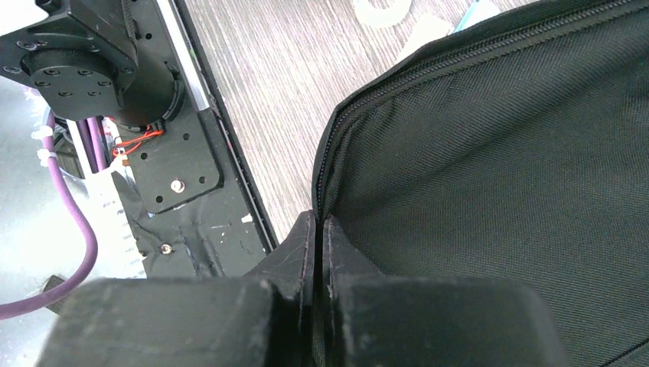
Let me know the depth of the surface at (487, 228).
I'd estimate 21.6 cm.
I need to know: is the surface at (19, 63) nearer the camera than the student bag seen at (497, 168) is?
Yep
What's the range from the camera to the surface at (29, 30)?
15.0 cm or so.
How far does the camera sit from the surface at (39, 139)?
Roughly 30.0 cm from the viewpoint.
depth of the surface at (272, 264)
8.7 cm or so.
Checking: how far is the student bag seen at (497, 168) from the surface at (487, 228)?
Looks like 4.0 cm.
